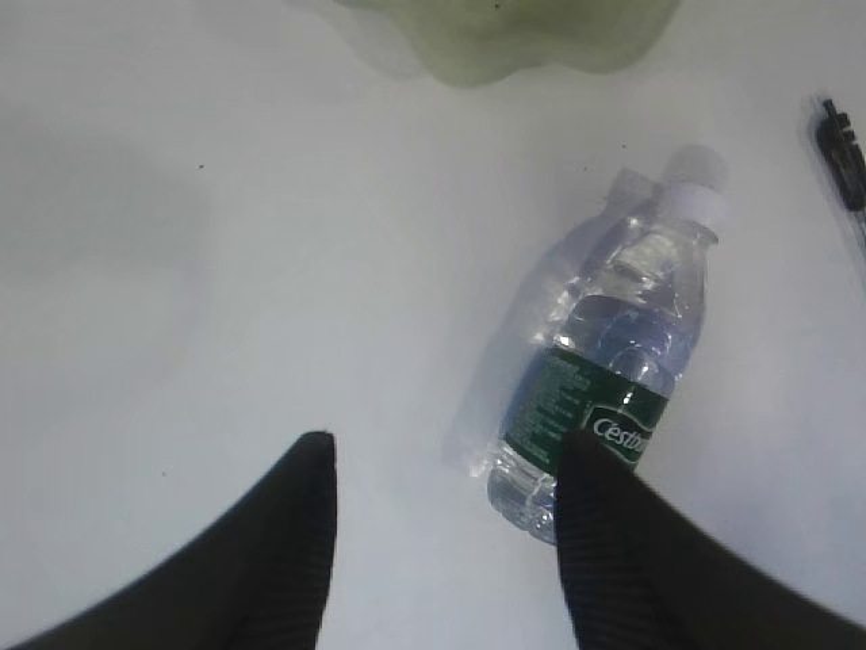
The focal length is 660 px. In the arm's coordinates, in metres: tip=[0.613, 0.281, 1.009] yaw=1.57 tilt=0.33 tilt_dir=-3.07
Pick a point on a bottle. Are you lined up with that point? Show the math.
Bottle: pixel (612, 364)
Spot straight below the gripper: (450, 346)
Offset right in the image ≈ 0.072 m
Offset up in the image ≈ -0.002 m
Image right, in the arm's axes = (cos(yaw), sin(yaw)) = (cos(1.57), sin(1.57)) = (0.001, 1.000)
Image up, in the arm's axes = (-sin(yaw), cos(yaw)) = (-1.000, 0.001)
Move = offset right × image right + offset up × image up = 0.072 × (0.001, 1.000) + (-0.002) × (-1.000, 0.001) = (0.002, 0.072) m
Target = tip + move = (0.613, 0.281) + (0.002, 0.072) = (0.615, 0.353) m
Length of the move = √(0.002² + 0.072²) = 0.072 m
Lined up (within 0.02 m)? 0.072 ≥ 0.02, so no
